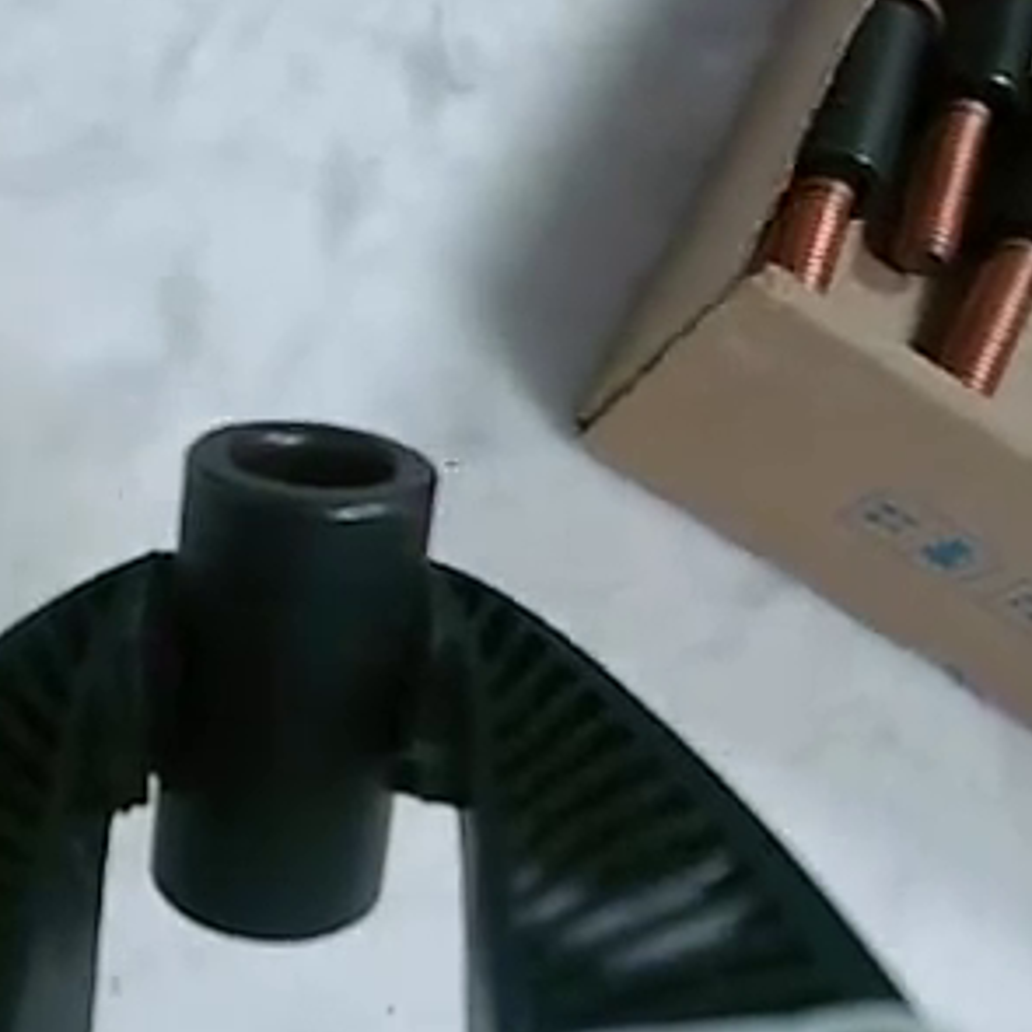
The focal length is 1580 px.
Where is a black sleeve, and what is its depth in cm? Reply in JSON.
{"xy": [285, 697], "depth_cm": 12.4}
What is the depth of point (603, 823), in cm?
10.1
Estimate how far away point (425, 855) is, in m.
0.205
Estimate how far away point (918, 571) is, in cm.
20.9
